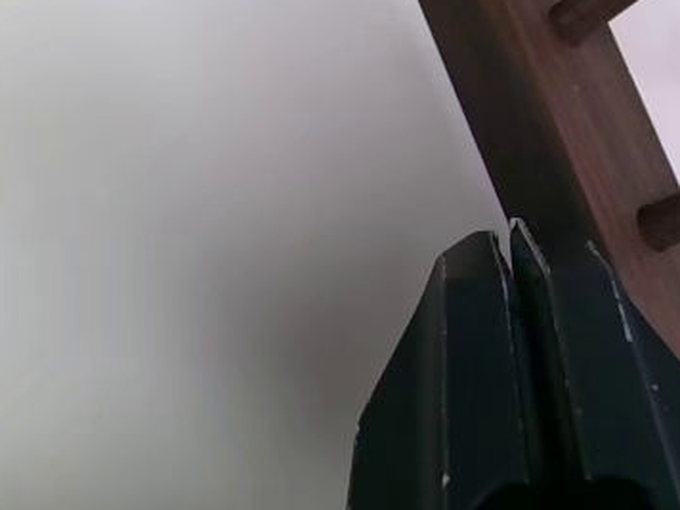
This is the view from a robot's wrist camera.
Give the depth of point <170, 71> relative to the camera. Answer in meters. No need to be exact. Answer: approx. 0.12 meters
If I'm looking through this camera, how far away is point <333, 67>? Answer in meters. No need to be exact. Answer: approx. 0.13 meters
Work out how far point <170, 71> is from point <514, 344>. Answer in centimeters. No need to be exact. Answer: approx. 7 centimeters
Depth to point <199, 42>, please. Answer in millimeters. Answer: approx. 123 millimeters
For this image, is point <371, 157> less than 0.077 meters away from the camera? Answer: no
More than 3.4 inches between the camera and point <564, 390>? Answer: no
